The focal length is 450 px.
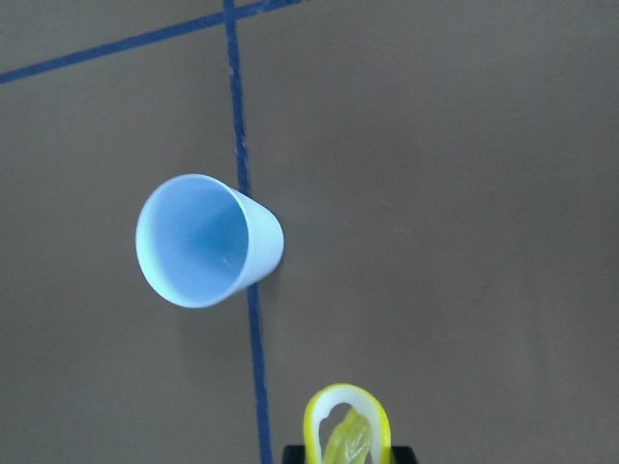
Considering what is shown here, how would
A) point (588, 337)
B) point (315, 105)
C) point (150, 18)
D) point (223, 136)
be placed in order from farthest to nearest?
point (150, 18) → point (223, 136) → point (315, 105) → point (588, 337)

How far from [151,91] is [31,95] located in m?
0.129

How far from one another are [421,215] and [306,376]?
0.142 meters

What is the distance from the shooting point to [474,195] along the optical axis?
29.6 centimetres

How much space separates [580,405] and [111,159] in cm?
39.0

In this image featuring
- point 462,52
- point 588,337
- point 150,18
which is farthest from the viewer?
point 150,18

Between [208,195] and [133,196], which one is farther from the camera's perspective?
[133,196]

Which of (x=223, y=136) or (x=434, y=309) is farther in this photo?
(x=223, y=136)

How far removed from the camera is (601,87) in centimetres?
27.6

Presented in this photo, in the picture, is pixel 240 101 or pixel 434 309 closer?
pixel 434 309

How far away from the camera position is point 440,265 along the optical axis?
30.1 centimetres

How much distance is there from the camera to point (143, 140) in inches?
14.64

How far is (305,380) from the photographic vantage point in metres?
0.325

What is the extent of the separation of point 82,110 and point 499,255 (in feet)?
1.176

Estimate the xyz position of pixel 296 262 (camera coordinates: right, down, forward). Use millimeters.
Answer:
(-11, 24, 330)

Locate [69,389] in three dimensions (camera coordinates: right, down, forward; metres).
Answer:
(-0.208, 0.137, 0.384)

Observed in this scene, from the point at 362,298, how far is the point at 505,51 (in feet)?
0.623

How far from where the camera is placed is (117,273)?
0.375 meters

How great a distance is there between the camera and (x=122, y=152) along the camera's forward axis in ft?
1.238

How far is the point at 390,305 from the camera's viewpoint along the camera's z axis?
0.309 m

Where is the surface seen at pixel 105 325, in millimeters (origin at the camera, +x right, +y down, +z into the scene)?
(-172, 80, 376)

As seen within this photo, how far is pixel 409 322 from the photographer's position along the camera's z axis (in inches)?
12.03

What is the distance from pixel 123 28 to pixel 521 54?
316 millimetres
